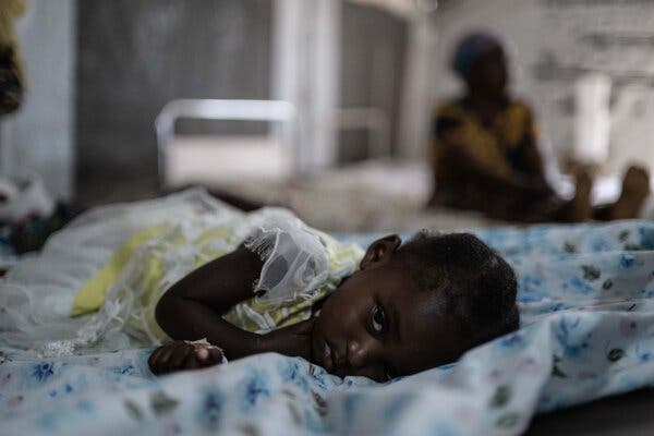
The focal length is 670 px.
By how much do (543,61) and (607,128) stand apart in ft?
4.80

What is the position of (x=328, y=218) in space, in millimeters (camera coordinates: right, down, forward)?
(7, 2, 2992)

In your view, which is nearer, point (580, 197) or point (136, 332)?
point (136, 332)

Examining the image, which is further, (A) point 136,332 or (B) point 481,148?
(B) point 481,148

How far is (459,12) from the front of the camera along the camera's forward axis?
265 inches

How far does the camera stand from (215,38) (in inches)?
224

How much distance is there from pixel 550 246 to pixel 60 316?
1.10 metres

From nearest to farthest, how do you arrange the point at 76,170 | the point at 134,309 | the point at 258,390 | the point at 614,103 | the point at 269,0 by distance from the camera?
1. the point at 258,390
2. the point at 134,309
3. the point at 614,103
4. the point at 76,170
5. the point at 269,0

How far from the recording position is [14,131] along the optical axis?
9.95 ft

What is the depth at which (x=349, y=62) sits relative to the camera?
6.86 m

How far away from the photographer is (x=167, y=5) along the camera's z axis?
529 cm

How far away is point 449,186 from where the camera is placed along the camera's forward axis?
11.7 feet

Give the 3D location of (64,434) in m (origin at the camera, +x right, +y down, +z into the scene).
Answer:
(-0.27, 0.22, 0.69)

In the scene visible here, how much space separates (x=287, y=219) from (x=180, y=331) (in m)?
0.27

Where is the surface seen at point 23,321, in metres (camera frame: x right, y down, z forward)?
(-0.58, 0.20, 1.27)

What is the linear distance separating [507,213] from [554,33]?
1950 millimetres

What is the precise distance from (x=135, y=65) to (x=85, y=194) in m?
1.38

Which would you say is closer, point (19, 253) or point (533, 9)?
point (19, 253)

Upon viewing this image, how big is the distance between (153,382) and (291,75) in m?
5.74

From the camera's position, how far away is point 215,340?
1103mm

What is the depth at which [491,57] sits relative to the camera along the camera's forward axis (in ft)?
11.8

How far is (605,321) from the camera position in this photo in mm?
994

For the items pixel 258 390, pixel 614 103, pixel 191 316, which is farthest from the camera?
pixel 614 103
